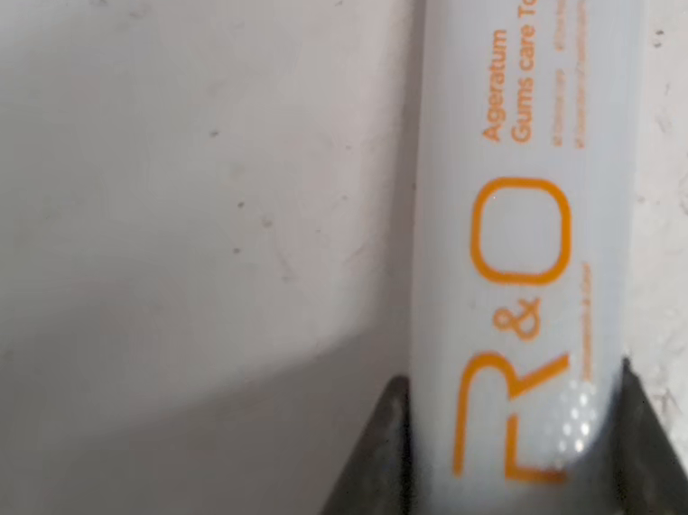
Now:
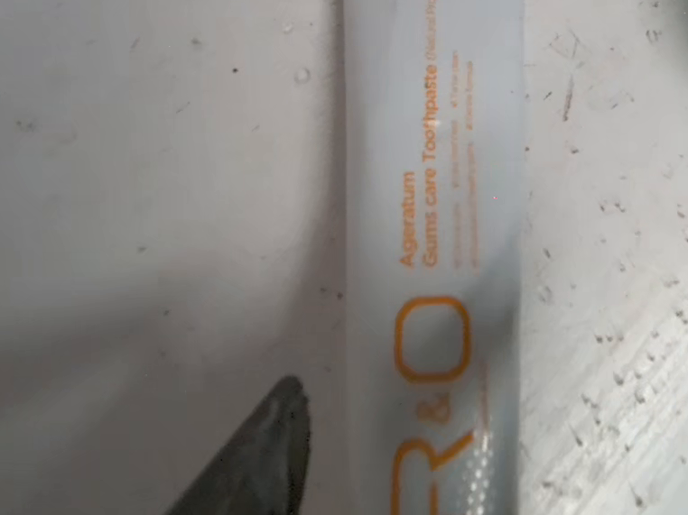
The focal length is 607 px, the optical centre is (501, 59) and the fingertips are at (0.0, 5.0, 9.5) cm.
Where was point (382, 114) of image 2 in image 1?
out of view
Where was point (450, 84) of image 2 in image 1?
out of view
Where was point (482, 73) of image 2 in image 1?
out of view
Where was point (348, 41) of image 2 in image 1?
out of view
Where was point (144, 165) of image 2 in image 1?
[218, 43]
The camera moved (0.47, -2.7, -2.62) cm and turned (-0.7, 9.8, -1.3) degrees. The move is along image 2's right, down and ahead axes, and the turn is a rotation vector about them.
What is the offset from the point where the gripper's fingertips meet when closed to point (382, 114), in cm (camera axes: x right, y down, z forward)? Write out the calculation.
Same point in image 1: out of view, so can't triangulate
Depth ≈ 13.4 cm
Right of the camera = (x - centre x) × depth / focal length = (382 - 501) × 13.4 / 607 = -2.6 cm
Down from the camera = (y - centre y) × depth / focal length = (114 - 59) × 13.4 / 607 = 1.2 cm
From the fingertips = (right, down, depth) - fingertips = (-2.6, 1.2, 13.4) - (0.0, 5.0, 9.5) = (-2.6, -3.8, 3.9) cm
If I closed now, would that point be between the fingertips? no
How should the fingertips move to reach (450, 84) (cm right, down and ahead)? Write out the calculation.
Same point in image 1: out of view, so can't triangulate
Depth ≈ 14.0 cm
Right of the camera = (x - centre x) × depth / focal length = (450 - 501) × 14.0 / 607 = -1.2 cm
Down from the camera = (y - centre y) × depth / focal length = (84 - 59) × 14.0 / 607 = 0.6 cm
From the fingertips = (right, down, depth) - fingertips = (-1.2, 0.6, 14.0) - (0.0, 5.0, 9.5) = (-1.2, -4.4, 4.5) cm
If I closed now, would that point be between the fingertips? no
